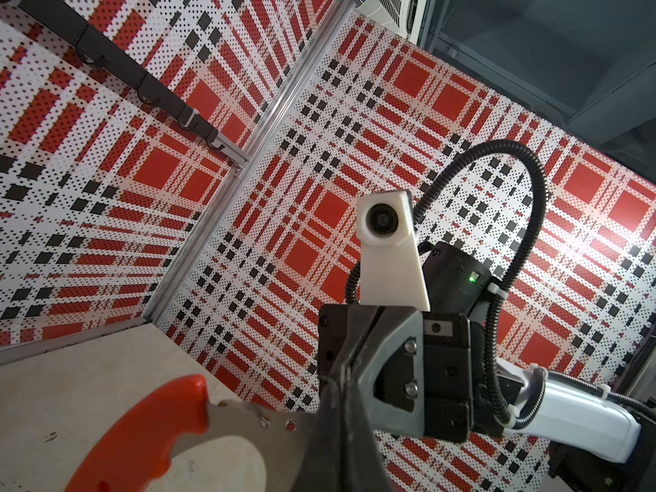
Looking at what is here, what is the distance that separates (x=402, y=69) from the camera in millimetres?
695

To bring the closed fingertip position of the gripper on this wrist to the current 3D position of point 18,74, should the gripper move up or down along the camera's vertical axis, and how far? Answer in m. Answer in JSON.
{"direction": "up", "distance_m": 0.229}

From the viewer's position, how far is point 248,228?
0.751 m

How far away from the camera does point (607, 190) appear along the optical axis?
0.607 metres

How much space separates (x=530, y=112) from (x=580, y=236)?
11.74 inches

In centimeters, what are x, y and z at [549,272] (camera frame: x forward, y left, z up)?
(62.3, -52.2, -5.8)

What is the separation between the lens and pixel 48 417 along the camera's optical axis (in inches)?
16.33

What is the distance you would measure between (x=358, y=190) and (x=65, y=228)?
56.8cm

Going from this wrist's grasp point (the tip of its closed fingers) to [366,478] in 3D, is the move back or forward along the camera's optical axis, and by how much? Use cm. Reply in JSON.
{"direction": "back", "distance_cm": 3.6}

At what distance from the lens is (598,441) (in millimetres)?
286

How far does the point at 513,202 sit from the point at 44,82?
2.762 ft

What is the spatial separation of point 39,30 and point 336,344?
445mm

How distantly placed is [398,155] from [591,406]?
0.564 meters

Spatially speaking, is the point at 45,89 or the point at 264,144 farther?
the point at 264,144

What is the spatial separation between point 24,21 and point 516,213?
2.796 feet

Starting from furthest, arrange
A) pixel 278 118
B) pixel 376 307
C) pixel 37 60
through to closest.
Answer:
pixel 278 118
pixel 37 60
pixel 376 307

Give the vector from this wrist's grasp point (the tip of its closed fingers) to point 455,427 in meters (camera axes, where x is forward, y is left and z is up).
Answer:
(0.058, -0.067, -0.045)

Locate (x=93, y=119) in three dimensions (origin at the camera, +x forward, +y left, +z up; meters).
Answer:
(0.408, 0.332, 0.169)

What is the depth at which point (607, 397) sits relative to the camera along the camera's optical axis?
30.8cm

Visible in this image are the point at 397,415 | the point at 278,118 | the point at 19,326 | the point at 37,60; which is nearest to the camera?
the point at 397,415

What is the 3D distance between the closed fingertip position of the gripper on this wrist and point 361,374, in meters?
0.018

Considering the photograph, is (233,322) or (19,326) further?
(233,322)

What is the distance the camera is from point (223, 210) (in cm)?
75.2

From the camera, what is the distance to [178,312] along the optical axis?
0.775m

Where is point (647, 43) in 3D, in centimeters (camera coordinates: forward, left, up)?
(177.9, -221.4, 131.2)

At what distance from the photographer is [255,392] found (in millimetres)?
732

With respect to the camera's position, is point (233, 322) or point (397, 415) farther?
point (233, 322)
